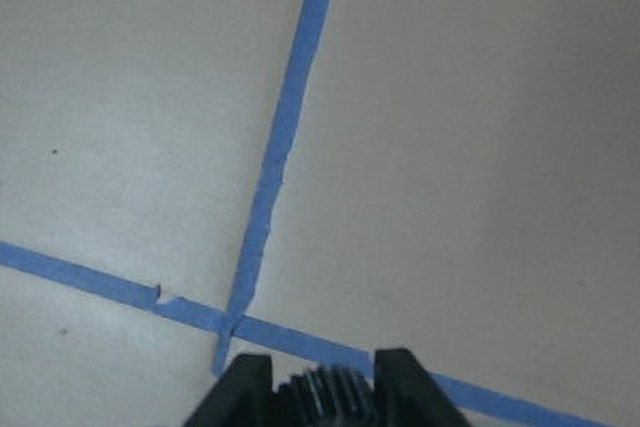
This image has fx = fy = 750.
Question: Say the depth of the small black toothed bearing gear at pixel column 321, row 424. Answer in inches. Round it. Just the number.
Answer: 5

